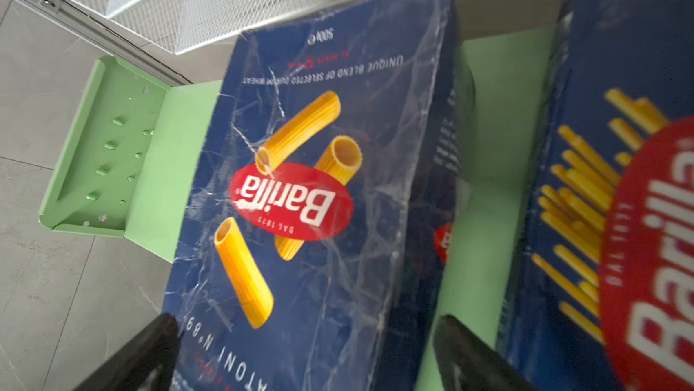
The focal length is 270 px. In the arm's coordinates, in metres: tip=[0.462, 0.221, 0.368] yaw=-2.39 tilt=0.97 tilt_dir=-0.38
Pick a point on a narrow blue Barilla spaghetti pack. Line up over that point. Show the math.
Narrow blue Barilla spaghetti pack: at (631, 178)
Where the gripper would land: (324, 323)
Gap right in the picture ≈ 0.102 m
Gap up in the picture ≈ 0.043 m
Picture right, in the arm's axes = (cos(yaw), sin(yaw)) = (cos(-2.39), sin(-2.39)) = (-0.731, -0.683)
Picture up, in the arm's axes = (-sin(yaw), cos(yaw)) = (0.683, -0.731)
Move = gap right × picture right + gap up × picture up = 0.102 × (-0.731, -0.683) + 0.043 × (0.683, -0.731) = (-0.045, -0.101) m
Target = tip + move = (0.462, 0.221) + (-0.045, -0.101) = (0.417, 0.120) m
Length of the move = √((-0.045)² + (-0.101)²) = 0.111 m
Lined up already (within 0.02 m)? 0.111 ≥ 0.02, so no
